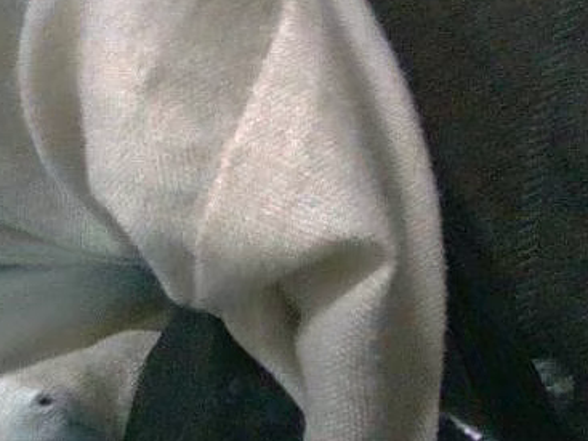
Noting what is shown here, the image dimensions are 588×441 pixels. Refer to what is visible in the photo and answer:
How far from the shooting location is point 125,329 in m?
0.089

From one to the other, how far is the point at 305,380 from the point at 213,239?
0.049 feet

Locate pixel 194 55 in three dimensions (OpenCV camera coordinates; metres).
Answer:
(-0.009, -0.015, 0.058)

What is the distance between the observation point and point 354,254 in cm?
5.6

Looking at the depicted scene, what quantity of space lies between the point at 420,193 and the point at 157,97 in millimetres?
25

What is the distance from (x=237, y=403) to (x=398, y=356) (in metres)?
0.015

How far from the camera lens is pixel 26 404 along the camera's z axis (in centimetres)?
7.4

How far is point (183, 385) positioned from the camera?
0.063 metres

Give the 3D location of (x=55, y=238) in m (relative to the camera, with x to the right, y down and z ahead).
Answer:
(-0.027, 0.002, 0.072)

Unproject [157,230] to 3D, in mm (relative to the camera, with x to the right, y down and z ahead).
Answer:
(-12, 1, 59)

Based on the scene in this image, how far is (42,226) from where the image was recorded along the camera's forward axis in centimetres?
7.1

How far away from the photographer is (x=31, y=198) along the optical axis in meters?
0.069

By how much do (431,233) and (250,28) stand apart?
0.025m

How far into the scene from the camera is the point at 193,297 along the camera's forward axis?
0.205ft

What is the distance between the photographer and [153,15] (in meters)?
0.057

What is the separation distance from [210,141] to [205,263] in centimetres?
1.1

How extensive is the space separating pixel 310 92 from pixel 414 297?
0.77 inches

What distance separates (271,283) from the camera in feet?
0.195
